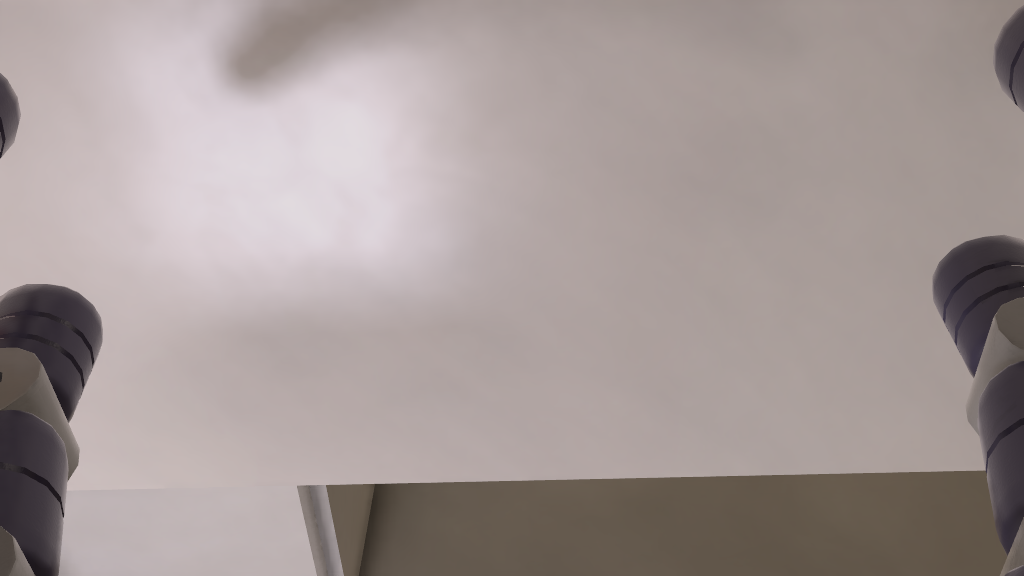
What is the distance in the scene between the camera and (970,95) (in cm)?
29.1

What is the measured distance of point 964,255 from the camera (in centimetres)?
20.8

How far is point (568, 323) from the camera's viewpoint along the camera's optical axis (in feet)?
1.118

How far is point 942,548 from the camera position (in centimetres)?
122.8

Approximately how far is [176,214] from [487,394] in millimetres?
140

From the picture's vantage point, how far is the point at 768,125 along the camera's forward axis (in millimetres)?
296

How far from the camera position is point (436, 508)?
1317 mm

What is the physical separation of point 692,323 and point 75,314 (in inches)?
8.69

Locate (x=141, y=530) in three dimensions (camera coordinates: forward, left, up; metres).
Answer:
(1.012, 0.434, -0.284)

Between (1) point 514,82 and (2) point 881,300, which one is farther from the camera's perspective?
(2) point 881,300

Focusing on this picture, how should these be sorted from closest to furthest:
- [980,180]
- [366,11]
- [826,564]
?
[366,11] < [980,180] < [826,564]

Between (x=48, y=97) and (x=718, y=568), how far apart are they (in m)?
1.119

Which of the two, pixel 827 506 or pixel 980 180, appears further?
pixel 827 506

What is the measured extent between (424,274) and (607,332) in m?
0.076

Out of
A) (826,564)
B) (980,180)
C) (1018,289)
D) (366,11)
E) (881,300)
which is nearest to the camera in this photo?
(1018,289)

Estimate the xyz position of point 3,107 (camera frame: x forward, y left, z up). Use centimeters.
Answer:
(17.9, 10.5, 3.7)

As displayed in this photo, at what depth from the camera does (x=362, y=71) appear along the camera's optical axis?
0.285 meters

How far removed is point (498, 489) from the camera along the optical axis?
1.347 m

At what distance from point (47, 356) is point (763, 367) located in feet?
0.859

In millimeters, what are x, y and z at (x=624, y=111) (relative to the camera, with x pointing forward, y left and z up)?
(293, -38, 60)

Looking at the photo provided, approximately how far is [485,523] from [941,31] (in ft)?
3.655

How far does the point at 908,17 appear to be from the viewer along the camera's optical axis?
27.7cm

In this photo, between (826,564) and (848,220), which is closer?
(848,220)
